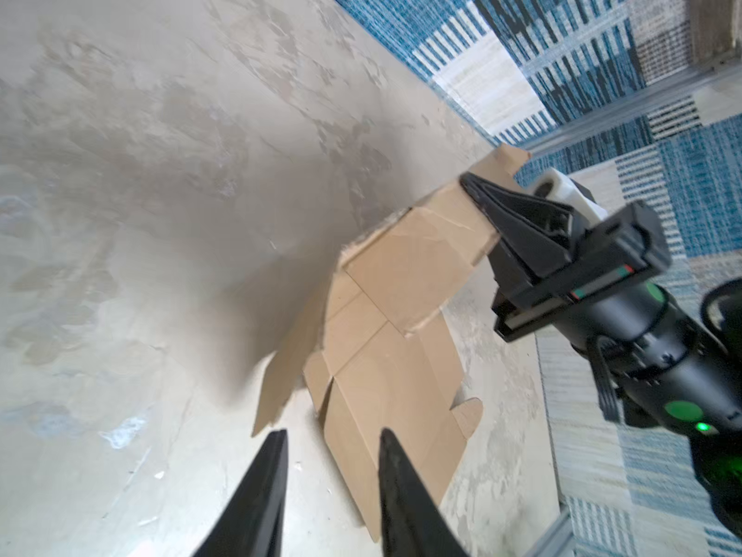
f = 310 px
Input: What's the straight-line gap from fingertip to the plain brown cardboard paper box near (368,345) in cm? Number only.
Output: 24.6
